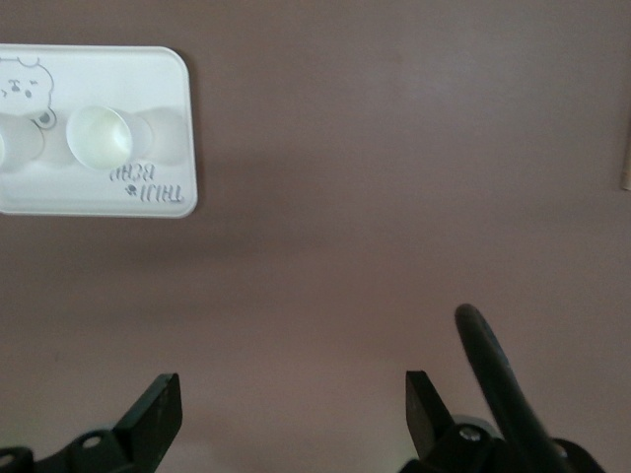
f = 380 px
For alignment with the cup, would you move the gripper left or right?
For the cup, it's left.
in the cam frame, jaws up or down toward the cup
Shift up.
Tell me the along-axis distance from the gripper's tips to the cup.
Still 0.330m.
